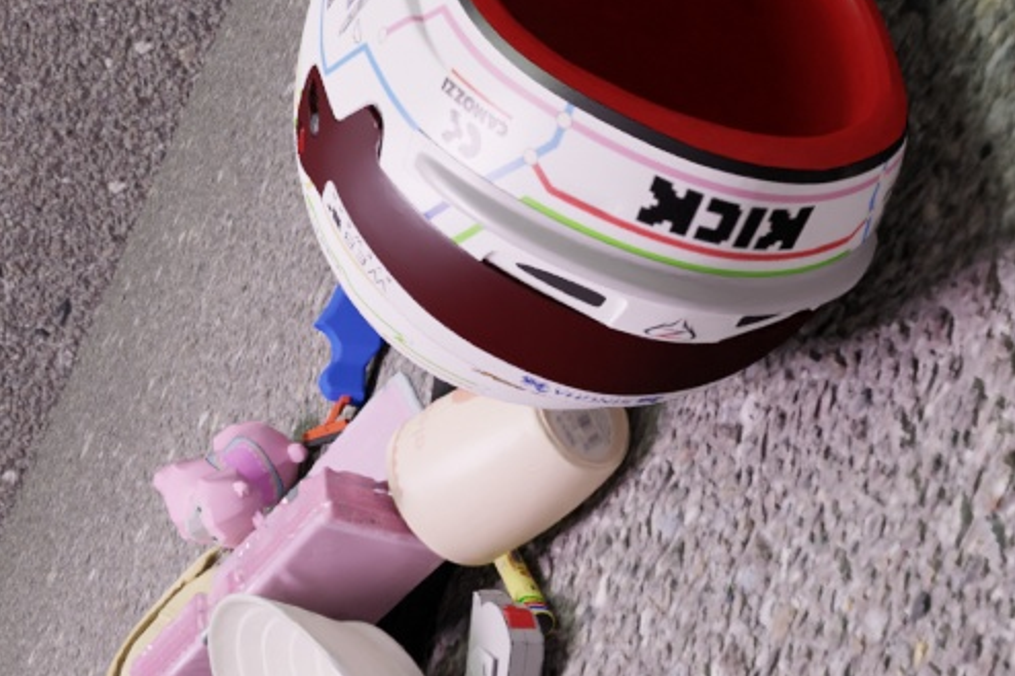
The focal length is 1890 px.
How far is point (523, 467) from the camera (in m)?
0.896
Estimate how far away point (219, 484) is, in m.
1.385
